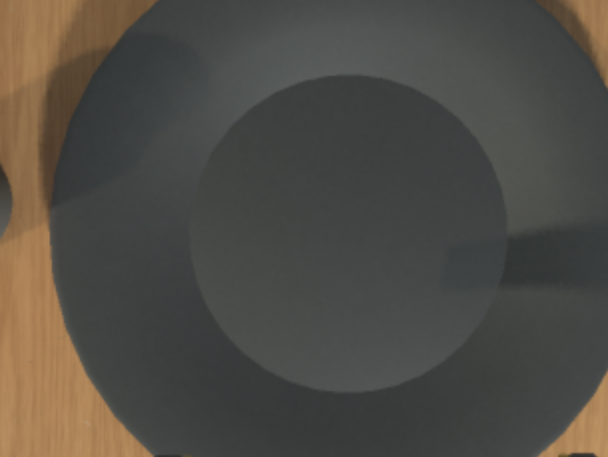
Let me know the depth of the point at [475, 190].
24.5 centimeters
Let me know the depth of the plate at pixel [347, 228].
24.9 centimeters
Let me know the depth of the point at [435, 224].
24.7 centimeters
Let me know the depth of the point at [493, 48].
23.3 centimeters
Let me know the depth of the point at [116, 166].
24.2 centimeters
